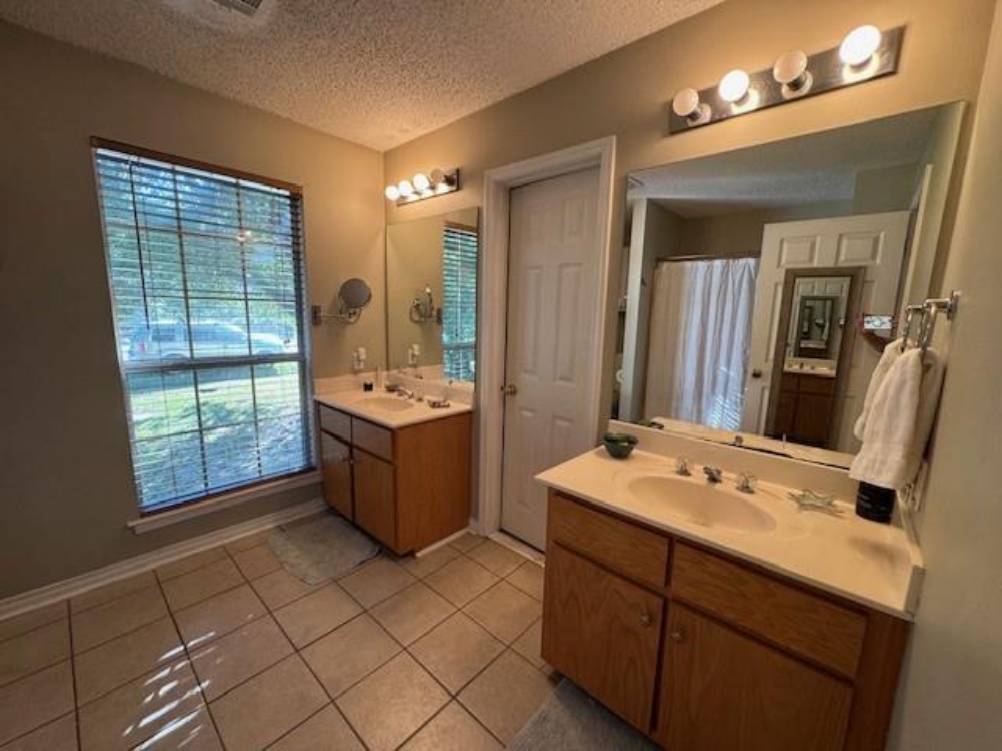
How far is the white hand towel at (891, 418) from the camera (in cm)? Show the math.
Edges: (915, 347), (877, 486)
Actual size ≈ 33.1 cm
Size in pixels = √((915 - 877)² + (486 - 347)²) = 144 px
Focal length ≈ 400 px
Distance from the camera = focal length · actual size / size in pixels = 400 · 33.1 / 144 = 91.9 cm
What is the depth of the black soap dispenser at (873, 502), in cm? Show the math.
Edges: (855, 498), (894, 508)
Actual size ≈ 11.3 cm
Size in pixels = √((894 - 855)² + (508 - 498)²) = 40 px
Distance from the camera = focal length · actual size / size in pixels = 400 · 11.3 / 40 = 113.0 cm
